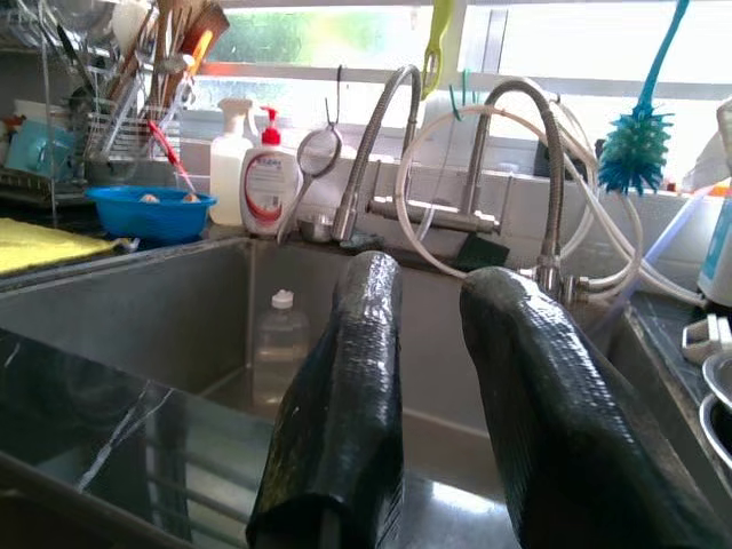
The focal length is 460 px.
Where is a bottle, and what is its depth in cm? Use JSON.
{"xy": [270, 174], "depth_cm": 67.5}
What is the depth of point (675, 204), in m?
0.538
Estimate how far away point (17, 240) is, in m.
0.500
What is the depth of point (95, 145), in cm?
64.4
